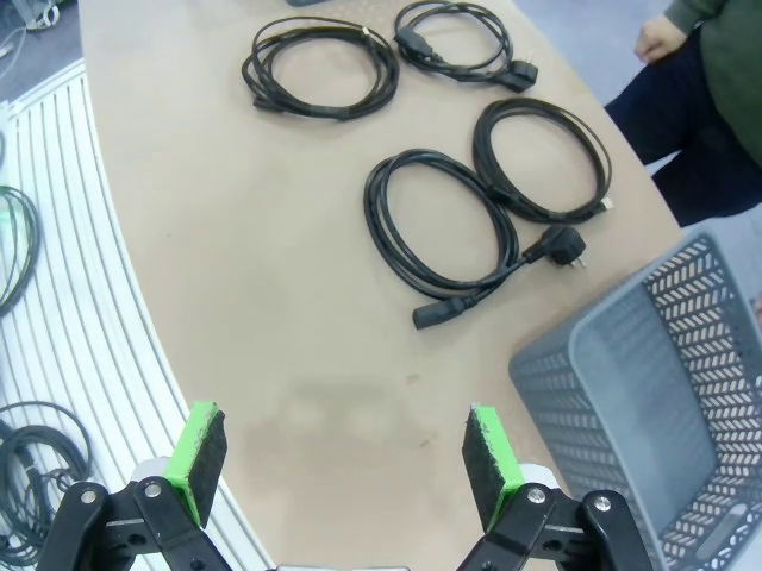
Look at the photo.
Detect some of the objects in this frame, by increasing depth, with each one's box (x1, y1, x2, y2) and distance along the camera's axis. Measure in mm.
coiled black cable: [363, 149, 526, 330], 392 mm
gray plastic basket: [510, 233, 762, 571], 405 mm
coiled black cable: [242, 17, 399, 121], 413 mm
coiled black cable: [394, 0, 513, 83], 435 mm
coiled black cable: [473, 98, 612, 224], 436 mm
coiled black cable: [0, 186, 42, 318], 500 mm

